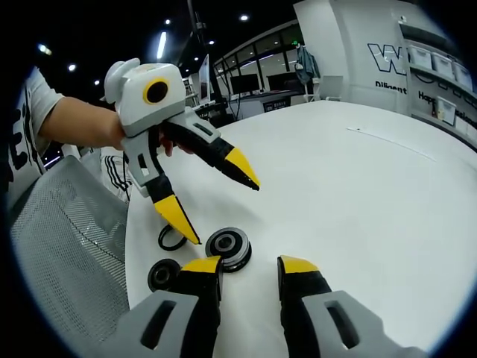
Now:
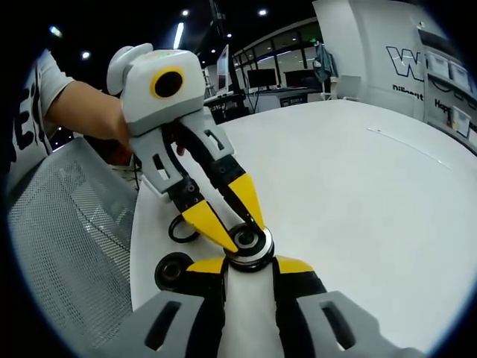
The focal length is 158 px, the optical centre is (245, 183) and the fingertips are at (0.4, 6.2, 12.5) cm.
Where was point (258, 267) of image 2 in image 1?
[238, 267]
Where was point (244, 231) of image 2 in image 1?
[224, 236]
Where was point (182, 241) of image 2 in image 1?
[171, 249]
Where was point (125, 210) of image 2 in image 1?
[118, 224]
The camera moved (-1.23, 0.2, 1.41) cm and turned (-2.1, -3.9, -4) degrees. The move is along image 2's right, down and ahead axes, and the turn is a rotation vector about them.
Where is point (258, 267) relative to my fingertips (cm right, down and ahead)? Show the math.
In image 1: (238, 267)
Lens distortion: too large to triangulate
Estimated depth: about 11.4 cm
Right of the camera: about 1.1 cm
Down from the camera: about 6.8 cm
From the fingertips = (right, down, depth) - fingertips = (1.1, 6.8, 11.4) - (0.4, 6.2, 12.5) = (0.7, 0.6, -1.1) cm
Between the fingers? yes
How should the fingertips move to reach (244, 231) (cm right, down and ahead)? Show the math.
In image 1: (224, 236)
Lens distortion: too large to triangulate
Estimated depth: about 13.1 cm
Right of the camera = (x - centre x) * depth / focal length = (244 - 245) * 13.1 / 158 = -0.1 cm
Down from the camera = (y - centre y) * depth / focal length = (231 - 183) * 13.1 / 158 = 4.0 cm
From the fingertips = (right, down, depth) - fingertips = (-0.1, 4.0, 13.1) - (0.4, 6.2, 12.5) = (-0.5, -2.2, 0.6) cm
Between the fingers? no
